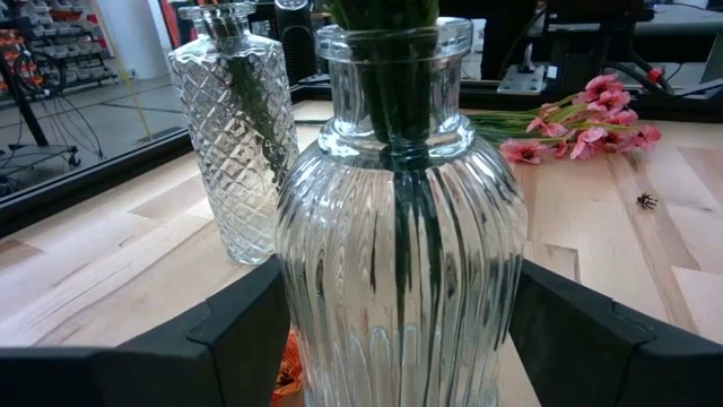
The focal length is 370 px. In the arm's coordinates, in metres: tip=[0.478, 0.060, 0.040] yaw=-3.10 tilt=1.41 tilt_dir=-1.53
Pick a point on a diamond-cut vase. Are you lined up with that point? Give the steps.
Diamond-cut vase: at (232, 147)
Spot straight below the gripper: (396, 395)
Gap right in the image ≈ -0.076 m
Gap up in the image ≈ 0.088 m
Image right, in the arm's axes = (cos(yaw), sin(yaw)) = (cos(-3.10), sin(-3.10)) = (-0.999, -0.042)
Image up, in the arm's axes = (-sin(yaw), cos(yaw)) = (0.042, -0.999)
Move = gap right × image right + gap up × image up = -0.076 × (-0.999, -0.042) + 0.088 × (0.042, -0.999) = (0.080, -0.085) m
Target = tip + move = (0.478, 0.060) + (0.080, -0.085) = (0.558, -0.025) m
Length of the move = √(0.080² + (-0.085)²) = 0.117 m
Lined up (within 0.02 m)? 0.117 ≥ 0.02, so no
